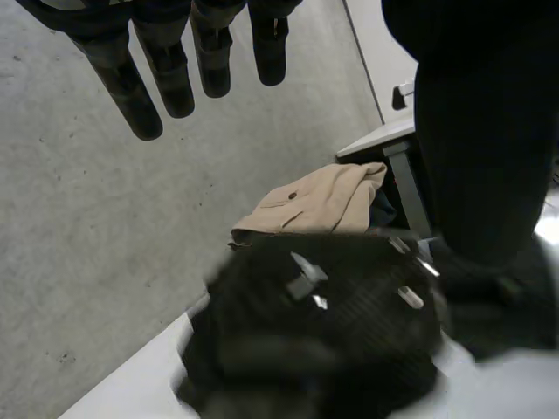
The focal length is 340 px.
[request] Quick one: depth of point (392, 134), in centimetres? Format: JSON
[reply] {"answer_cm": 158.2}
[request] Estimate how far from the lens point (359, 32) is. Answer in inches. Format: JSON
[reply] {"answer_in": 90.6}
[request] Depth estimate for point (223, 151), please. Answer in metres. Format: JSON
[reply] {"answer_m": 1.031}
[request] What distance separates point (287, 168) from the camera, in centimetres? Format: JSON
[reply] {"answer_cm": 132.2}
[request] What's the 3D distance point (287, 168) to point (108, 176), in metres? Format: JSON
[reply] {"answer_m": 0.728}
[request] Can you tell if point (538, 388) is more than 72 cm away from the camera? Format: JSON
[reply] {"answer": false}
